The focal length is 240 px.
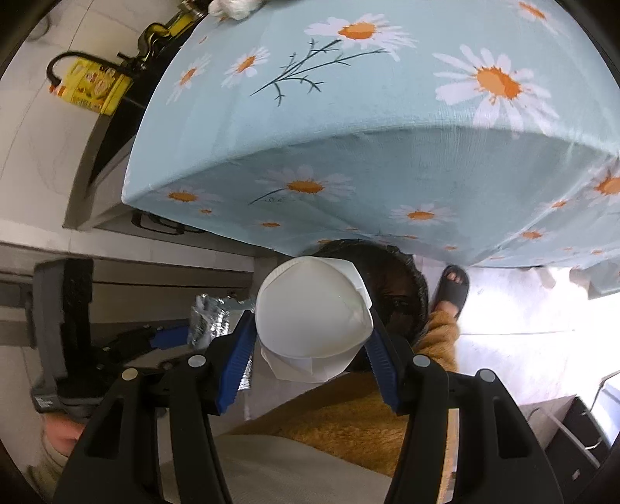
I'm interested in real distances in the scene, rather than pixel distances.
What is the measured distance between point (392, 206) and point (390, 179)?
4.9 centimetres

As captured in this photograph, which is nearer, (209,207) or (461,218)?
(461,218)

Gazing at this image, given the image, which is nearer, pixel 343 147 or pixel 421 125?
pixel 421 125

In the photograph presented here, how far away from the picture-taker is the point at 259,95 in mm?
104

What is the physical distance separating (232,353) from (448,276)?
0.864m

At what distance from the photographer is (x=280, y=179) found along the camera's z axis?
137 mm

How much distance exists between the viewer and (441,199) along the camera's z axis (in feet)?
0.436

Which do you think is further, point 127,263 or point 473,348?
point 473,348

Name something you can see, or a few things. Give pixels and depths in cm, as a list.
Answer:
- white paper cup (312,321): 10.4 cm

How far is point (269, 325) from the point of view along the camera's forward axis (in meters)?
0.105

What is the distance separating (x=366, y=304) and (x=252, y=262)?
1089 mm

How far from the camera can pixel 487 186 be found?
0.322 ft

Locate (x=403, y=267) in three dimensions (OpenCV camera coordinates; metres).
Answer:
(0.170, 0.018, 0.396)

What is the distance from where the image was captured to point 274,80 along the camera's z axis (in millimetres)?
100

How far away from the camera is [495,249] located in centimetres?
24.1

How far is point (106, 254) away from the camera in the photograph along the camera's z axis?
0.520 metres

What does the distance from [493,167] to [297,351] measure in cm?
12.5

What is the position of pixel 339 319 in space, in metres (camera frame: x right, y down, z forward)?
(0.014, 0.028, 0.103)
